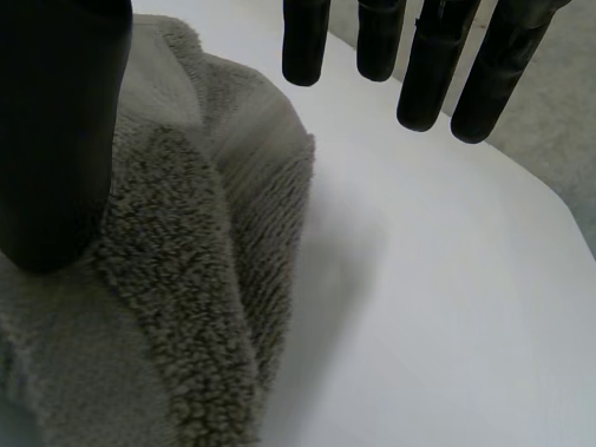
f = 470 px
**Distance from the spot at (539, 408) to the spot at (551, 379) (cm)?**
~3.1 cm.

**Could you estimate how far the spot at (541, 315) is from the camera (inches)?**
~11.7 in.

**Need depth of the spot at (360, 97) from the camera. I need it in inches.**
~18.3 in.

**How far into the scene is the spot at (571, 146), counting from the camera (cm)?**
~59.3 cm.

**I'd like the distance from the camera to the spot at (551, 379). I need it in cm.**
~24.7 cm.

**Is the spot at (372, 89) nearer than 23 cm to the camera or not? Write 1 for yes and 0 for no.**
0

